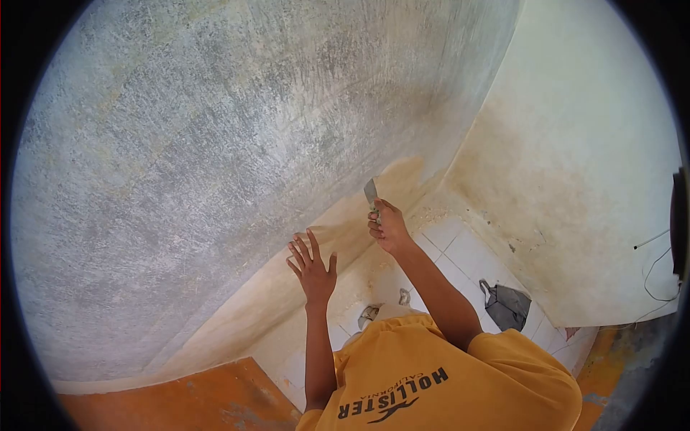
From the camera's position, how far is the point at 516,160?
0.882 m

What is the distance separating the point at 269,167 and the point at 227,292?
0.360m

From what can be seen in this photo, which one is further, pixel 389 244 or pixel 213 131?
pixel 389 244

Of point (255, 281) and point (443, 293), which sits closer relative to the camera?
point (443, 293)

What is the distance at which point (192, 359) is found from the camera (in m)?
0.610

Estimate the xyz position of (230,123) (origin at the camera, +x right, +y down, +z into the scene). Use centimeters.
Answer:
(-12.7, -10.6, 19.2)

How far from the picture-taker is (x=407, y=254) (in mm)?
432

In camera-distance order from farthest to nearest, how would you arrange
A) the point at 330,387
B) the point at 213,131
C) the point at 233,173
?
1. the point at 330,387
2. the point at 233,173
3. the point at 213,131

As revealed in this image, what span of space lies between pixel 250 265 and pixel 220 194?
9.98 inches

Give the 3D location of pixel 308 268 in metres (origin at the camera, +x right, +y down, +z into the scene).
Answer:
(-0.103, 0.112, 0.536)

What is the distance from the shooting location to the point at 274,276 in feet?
2.065

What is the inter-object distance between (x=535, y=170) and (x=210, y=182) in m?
1.271

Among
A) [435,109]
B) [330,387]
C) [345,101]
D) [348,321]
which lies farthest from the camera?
[348,321]

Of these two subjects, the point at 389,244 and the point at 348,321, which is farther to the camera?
the point at 348,321

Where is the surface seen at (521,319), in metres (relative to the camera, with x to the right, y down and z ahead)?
(1.413, 0.794, 1.286)

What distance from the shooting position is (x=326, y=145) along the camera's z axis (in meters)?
0.343

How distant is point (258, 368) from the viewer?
50.28 inches

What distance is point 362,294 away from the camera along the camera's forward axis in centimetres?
151.2

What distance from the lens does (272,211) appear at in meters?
0.373

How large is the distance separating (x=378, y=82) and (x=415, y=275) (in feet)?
1.200

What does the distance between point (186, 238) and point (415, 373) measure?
394 millimetres

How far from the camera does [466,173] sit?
4.291 ft

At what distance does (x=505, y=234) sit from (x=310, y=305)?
1.484 meters
